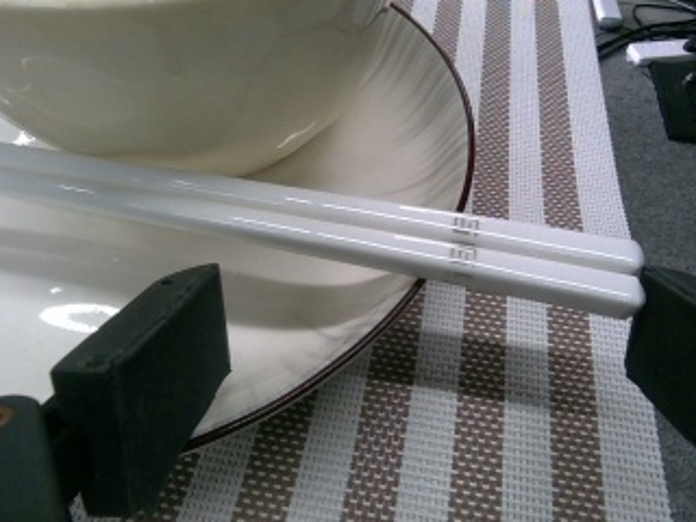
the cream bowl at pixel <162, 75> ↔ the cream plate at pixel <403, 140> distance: 7.7 cm
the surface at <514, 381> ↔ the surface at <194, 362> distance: 7.8 cm
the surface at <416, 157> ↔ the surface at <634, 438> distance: 9.2 cm
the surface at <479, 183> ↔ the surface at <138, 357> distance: 12.2 cm
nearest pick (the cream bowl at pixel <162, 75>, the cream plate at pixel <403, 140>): the cream bowl
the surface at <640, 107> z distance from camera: 115.9 cm
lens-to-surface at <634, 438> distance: 10.6 cm
